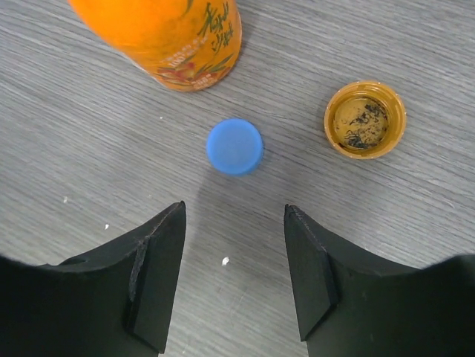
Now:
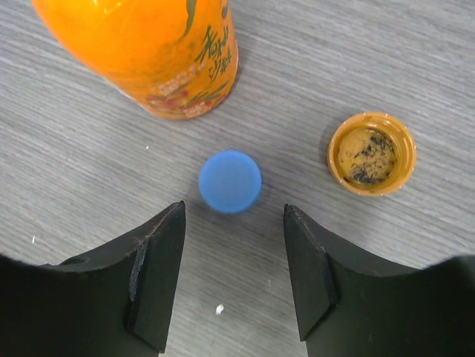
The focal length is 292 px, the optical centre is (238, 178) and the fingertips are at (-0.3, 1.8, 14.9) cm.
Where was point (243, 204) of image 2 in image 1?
[246, 167]
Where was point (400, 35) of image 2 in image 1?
[398, 5]
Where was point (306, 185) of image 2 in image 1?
[304, 150]
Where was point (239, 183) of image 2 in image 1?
[242, 148]
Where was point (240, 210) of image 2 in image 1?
[243, 173]
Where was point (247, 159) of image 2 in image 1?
[249, 126]
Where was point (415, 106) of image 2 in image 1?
[409, 75]
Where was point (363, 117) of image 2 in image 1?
[357, 86]
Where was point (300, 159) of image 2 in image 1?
[299, 126]
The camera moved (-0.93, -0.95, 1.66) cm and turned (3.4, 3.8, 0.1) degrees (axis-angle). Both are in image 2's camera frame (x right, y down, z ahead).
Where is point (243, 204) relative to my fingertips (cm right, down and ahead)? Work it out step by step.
Match in image 1: (246, 167)
Lens distortion: small
Corrected for the turn = (246, 167) rotated by (-3.4, -3.8, -0.1) degrees = (227, 184)
Disparity in y = 184 - 204 = -20 px
Pixels from centre = 184 - 178 = 6 px
Depth = (focal length * move down - pixels from centre * move ahead) / disparity = (292 * (-0.95) - 6 * 1.66) / (-20) = (-277.4 - 9.96) / (-20) = -287.36 / (-20) = 14.4 cm
Right of the camera = (x - centre x) * depth / focal length = (243 - 238) * 14.4 / 292 = 0.2 cm
Down from the camera = (y - centre y) * depth / focal length = (204 - 178) * 14.4 / 292 = 1.3 cm
Offset = (right, down, depth) - fingertips = (0.2, 1.3, 14.4) - (-0.3, 1.8, 14.9) = (0.5, -0.5, -0.5) cm
If I closed now, would that point be between the fingertips? yes
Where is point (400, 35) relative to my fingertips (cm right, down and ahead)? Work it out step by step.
Match in image 1: (398, 5)
Lens distortion: small
Corrected for the turn = (398, 5) rotated by (-3.4, -3.8, -0.1) degrees = (369, 32)
Disparity in x = 369 - 400 = -31 px
Pixels from centre = 369 - 238 = 131 px
Depth = (focal length * move right - pixels from centre * move ahead) / disparity = (292 * (-0.93) - 131 * 1.66) / (-31) = (-271.56 - 217.46) / (-31) = -489.02 / (-31) = 15.8 cm
Right of the camera = (x - centre x) * depth / focal length = (400 - 238) * 15.8 / 292 = 8.8 cm
Down from the camera = (y - centre y) * depth / focal length = (35 - 178) * 15.8 / 292 = -7.7 cm
Offset = (right, down, depth) - fingertips = (8.8, -7.7, 15.8) - (-0.3, 1.8, 14.9) = (9.1, -9.5, 0.9) cm
If I closed now, would that point be between the fingertips? no
